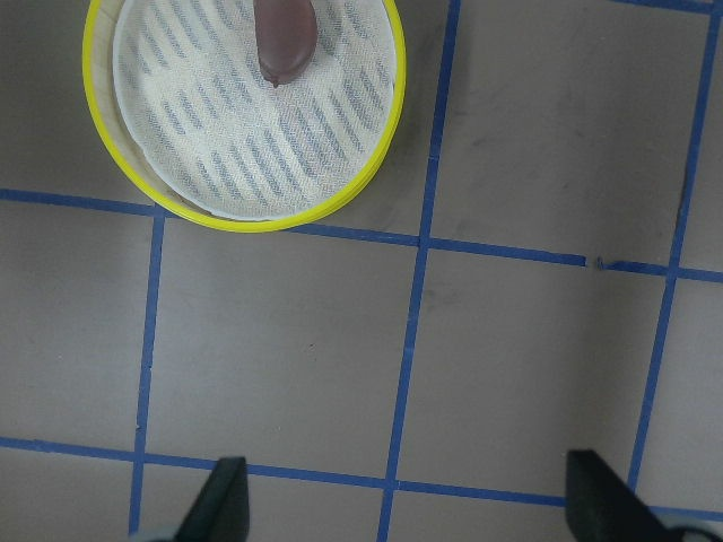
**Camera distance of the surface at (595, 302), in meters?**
0.495

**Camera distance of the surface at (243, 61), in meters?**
0.439

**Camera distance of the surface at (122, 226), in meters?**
0.479

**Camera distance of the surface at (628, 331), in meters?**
0.499

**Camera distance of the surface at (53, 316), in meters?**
0.487

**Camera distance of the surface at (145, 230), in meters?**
0.480

